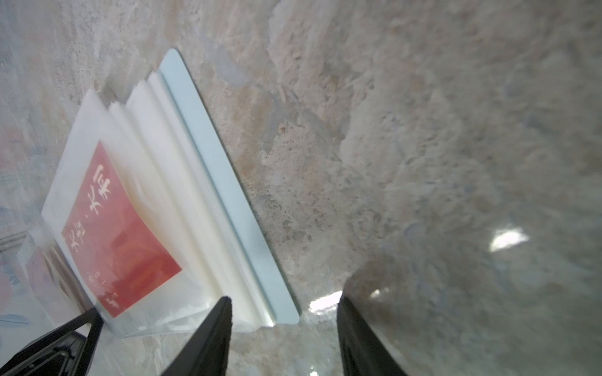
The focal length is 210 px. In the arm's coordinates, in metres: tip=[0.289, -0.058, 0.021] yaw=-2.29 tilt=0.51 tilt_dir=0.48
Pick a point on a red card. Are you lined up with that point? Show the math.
Red card: pixel (124, 263)
Going straight down, the gripper lands at: (305, 282)
Error right in the image: about -0.154 m
Error up in the image: about -0.030 m, after correcting for the viewing angle (in raw pixels, the point is above the landing spot)
Image right, in the arm's axes = (cos(yaw), sin(yaw)) = (cos(-2.29), sin(-2.29)) = (-0.659, -0.752)
Image up, in the arm's axes = (-sin(yaw), cos(yaw)) = (0.752, -0.659)
Move = error right * image right + error up * image up = -0.154 * (-0.659, -0.752) + (-0.030) * (0.752, -0.659) = (0.079, 0.136) m
New position = tip + move = (0.289, -0.058) + (0.079, 0.136) = (0.368, 0.078) m
Length of the move = sqrt(0.079^2 + 0.136^2) = 0.157 m
Lined up (within 0.02 m)? 0.157 >= 0.02, so no
